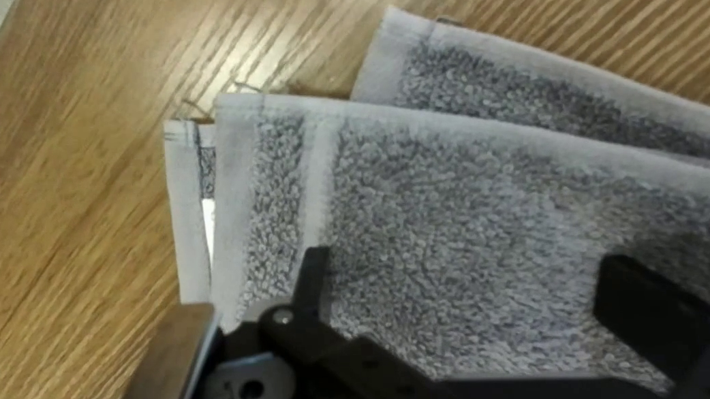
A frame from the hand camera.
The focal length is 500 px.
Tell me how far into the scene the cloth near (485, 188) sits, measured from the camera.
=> Approx. 16.0cm
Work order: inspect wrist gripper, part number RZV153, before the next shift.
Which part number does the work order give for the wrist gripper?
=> The work order gives the part number RZV153.
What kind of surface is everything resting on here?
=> Everything is resting on a brown surface with a wood grain.
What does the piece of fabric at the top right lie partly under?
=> It lies partly under the larger grey piece of fabric in the middle.
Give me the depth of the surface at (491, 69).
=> Approx. 15.4cm
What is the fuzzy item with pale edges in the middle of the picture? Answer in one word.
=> Towel
